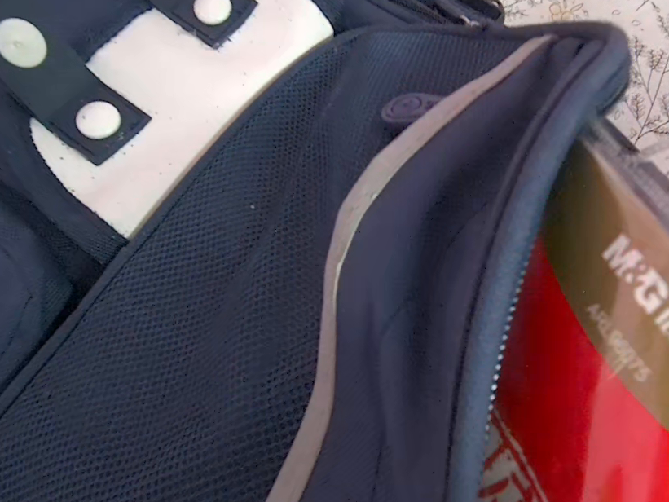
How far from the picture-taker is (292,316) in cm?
17.8

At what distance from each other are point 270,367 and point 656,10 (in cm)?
35.4

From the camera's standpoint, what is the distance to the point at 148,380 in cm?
17.7

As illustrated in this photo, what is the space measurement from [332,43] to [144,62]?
7.0 centimetres

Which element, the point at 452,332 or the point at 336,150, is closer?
the point at 452,332

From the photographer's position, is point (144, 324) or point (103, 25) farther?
point (103, 25)

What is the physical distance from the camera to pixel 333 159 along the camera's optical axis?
0.19 metres

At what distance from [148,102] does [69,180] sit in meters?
0.04

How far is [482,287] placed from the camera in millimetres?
89

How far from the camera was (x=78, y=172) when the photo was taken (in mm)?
211

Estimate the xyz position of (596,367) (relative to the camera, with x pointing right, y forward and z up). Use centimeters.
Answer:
(4.6, 8.7, -1.9)

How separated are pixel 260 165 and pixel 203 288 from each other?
44 millimetres

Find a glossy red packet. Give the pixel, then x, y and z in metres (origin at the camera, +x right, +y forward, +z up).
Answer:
(604,389), at (0.047, 0.086, -0.023)

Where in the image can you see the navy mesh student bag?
(198, 374)

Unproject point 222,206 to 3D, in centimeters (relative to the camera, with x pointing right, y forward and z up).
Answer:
(-3.4, 19.5, 1.3)

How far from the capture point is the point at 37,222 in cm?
20.9

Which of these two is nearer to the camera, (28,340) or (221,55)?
(28,340)

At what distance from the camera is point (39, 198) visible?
20.7 cm

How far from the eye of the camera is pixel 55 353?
184 millimetres
